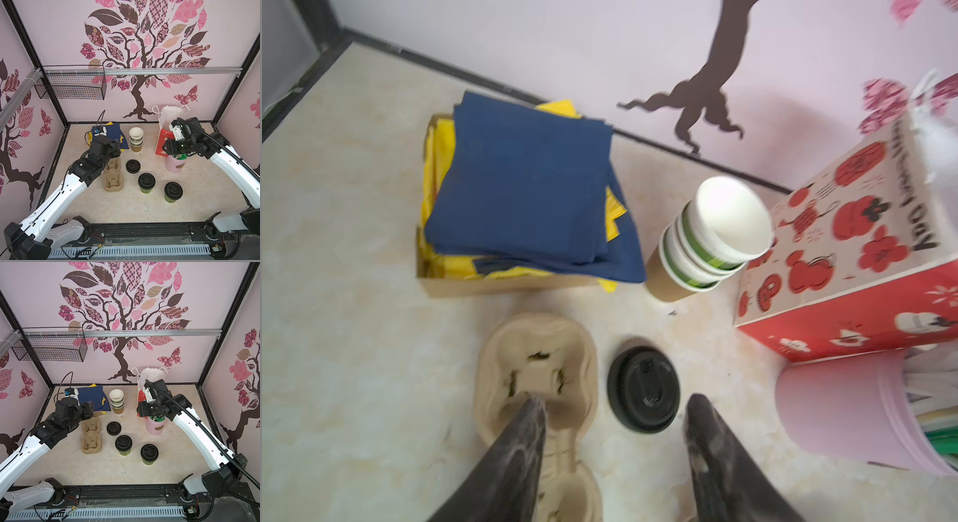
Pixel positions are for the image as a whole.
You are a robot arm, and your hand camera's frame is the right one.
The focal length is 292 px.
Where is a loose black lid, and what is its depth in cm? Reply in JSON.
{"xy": [643, 389], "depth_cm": 33.0}
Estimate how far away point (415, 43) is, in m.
0.470
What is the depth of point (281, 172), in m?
0.333
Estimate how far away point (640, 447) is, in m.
0.331
